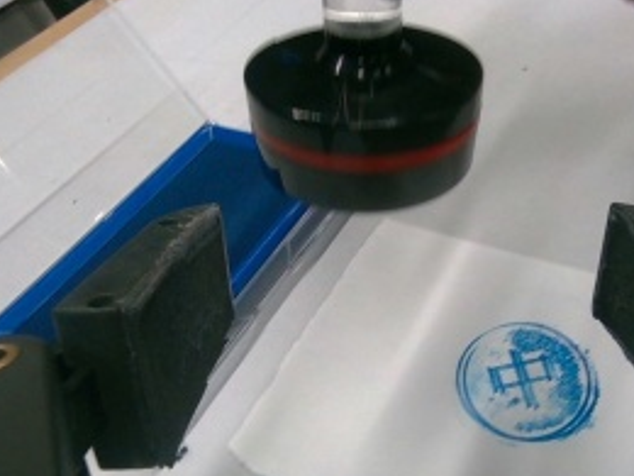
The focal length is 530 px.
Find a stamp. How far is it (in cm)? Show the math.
Pixel: (525, 374)
Edges: (457, 382), (596, 382)
Apparent size = 596 - 457 = 139 px
Real size ~ 4.1 cm
Depth = focal length * real size / apparent size = 530 * 4.1 / 139 = 15.6 cm
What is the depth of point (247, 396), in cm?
17.5
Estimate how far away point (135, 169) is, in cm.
27.5
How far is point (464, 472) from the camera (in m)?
0.146
